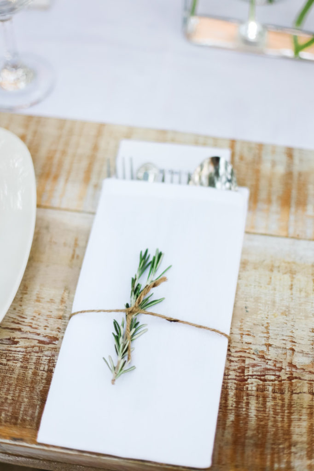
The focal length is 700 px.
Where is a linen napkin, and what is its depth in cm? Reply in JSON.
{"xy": [163, 157], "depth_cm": 57.1}
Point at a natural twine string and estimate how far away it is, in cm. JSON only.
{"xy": [138, 310], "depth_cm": 46.1}
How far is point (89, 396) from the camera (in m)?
0.446
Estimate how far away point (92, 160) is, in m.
0.578
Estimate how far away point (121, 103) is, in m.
0.622
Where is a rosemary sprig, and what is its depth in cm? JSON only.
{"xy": [134, 322], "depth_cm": 46.3}
